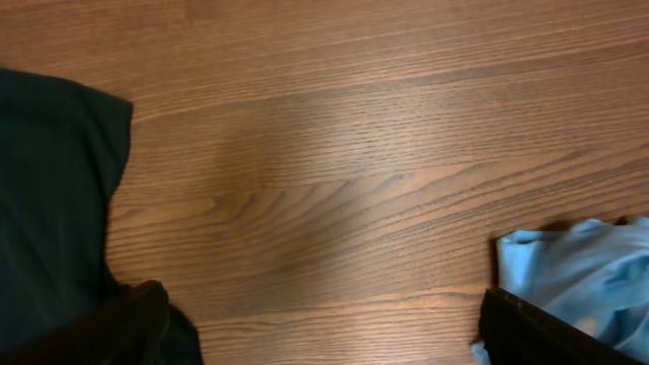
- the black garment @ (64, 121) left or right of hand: left
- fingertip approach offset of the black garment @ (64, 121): 0.231 meters
